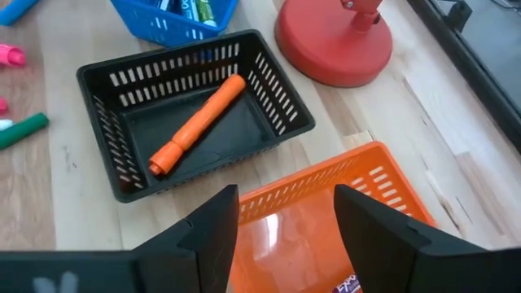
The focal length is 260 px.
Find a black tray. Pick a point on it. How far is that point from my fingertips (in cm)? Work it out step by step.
Where the fingertips would meet: at (287, 192), depth ≈ 10.9 cm
Black tray: at (110, 98), depth ≈ 22.2 cm
Ahead = object depth - fingertip depth = 22.2 - 10.9 = 11.3 cm
Right of the fingertips ≈ -13.9 cm
Down from the fingertips ≈ -6.1 cm
Straight-line distance = sqrt(ahead^2 + right^2 + down^2) = sqrt(11.3^2 + (-13.9)^2 + (-6.1)^2) = 18.9 cm
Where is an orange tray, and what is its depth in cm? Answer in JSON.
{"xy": [326, 220], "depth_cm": 23.8}
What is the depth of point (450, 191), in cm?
27.9
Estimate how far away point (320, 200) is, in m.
0.24
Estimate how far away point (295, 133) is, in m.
0.21
